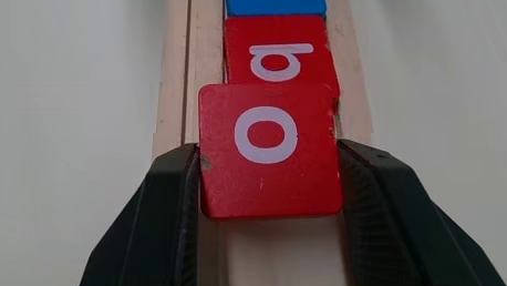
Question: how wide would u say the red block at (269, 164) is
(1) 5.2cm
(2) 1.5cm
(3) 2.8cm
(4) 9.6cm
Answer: (3)

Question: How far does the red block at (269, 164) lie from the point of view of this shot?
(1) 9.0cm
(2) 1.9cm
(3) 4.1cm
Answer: (1)

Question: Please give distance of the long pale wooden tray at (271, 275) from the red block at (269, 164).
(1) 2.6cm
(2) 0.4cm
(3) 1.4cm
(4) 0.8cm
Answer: (1)

